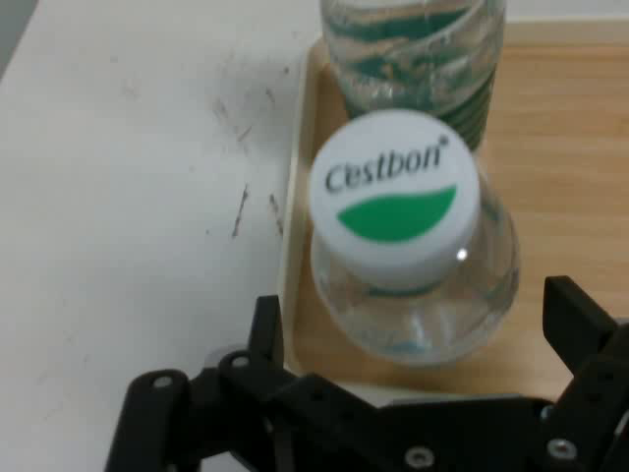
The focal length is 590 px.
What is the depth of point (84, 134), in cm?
35.0
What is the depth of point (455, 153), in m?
0.108
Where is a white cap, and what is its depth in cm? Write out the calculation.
Position in the image: (396, 187)
Opposite edges: (395, 110), (395, 289)
Span in the image = 289 − 110 = 179 px
Actual span ≈ 3.5 cm
Depth = focal length × actual span ÷ span in the image = 590 × 3.5 ÷ 179 = 11.5 cm
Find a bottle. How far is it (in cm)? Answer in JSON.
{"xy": [425, 56], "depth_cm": 17.7}
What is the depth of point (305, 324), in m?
0.294
